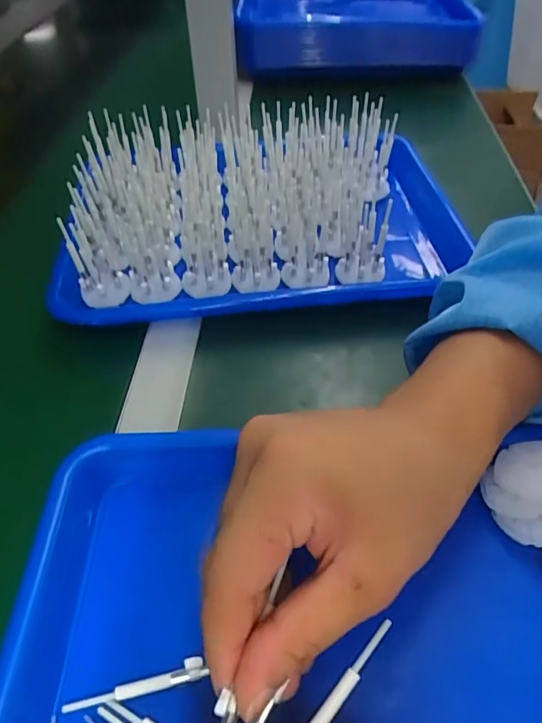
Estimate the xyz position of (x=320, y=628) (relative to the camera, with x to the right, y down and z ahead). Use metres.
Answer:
(0.017, 0.093, 0.175)

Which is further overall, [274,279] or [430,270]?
[430,270]

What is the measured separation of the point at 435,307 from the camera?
31.7cm

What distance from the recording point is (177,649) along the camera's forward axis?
231 mm

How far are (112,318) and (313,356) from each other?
0.484 feet

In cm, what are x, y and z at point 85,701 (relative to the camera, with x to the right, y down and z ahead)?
(-8.1, 14.8, 21.7)

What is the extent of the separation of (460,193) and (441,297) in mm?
427

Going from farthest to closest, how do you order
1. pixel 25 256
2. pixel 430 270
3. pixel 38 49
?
1. pixel 38 49
2. pixel 25 256
3. pixel 430 270

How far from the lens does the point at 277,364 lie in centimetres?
35.7

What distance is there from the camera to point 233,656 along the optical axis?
17.4 cm

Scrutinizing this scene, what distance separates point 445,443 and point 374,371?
0.484 ft

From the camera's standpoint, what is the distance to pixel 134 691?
0.720ft

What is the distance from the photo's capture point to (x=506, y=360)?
24.5 centimetres

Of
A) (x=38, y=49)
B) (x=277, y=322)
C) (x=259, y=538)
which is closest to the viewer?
(x=259, y=538)

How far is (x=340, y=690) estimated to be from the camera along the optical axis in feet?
0.58

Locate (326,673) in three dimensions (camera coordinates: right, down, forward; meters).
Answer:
(0.020, 0.114, 0.182)

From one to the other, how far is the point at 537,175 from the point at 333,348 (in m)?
1.23

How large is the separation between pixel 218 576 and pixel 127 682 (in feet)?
0.32

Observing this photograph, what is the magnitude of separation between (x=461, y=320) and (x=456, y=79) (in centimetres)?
59.5

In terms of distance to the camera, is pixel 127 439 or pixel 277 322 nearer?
pixel 127 439

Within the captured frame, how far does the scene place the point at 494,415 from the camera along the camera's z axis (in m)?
0.23

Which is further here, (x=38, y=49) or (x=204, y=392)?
(x=38, y=49)

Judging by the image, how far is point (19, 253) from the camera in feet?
2.29
